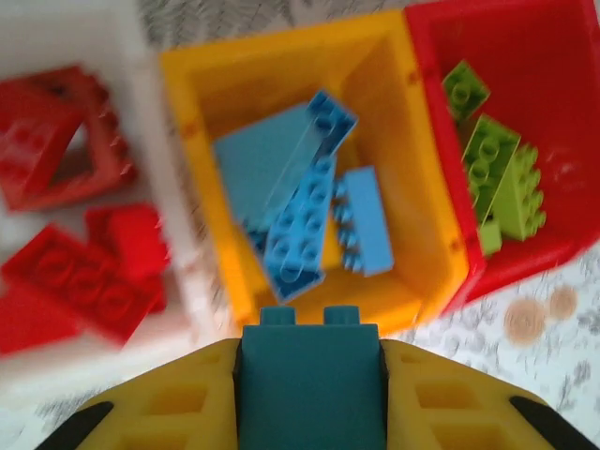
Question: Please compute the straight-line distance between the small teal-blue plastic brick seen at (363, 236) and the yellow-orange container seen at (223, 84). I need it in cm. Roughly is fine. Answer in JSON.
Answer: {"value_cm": 12}

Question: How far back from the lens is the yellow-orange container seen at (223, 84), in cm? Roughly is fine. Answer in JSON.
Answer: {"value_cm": 18}

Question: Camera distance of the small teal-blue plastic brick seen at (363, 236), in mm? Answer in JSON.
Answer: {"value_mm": 222}

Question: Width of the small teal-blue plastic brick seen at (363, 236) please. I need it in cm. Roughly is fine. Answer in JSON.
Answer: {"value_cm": 3}

